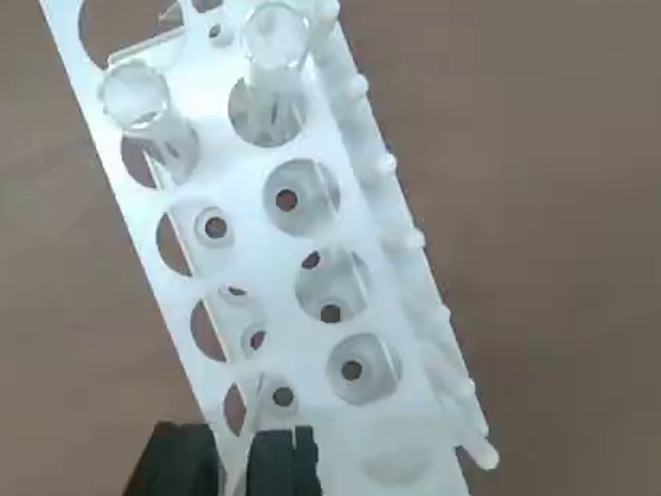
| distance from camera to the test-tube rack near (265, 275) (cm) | 18.6 |
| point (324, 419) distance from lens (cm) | 19.1 |
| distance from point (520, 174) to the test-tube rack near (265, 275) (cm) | 15.8 |
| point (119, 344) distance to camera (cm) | 27.9 |
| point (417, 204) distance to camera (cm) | 29.1 |
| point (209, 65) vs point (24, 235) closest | point (209, 65) |
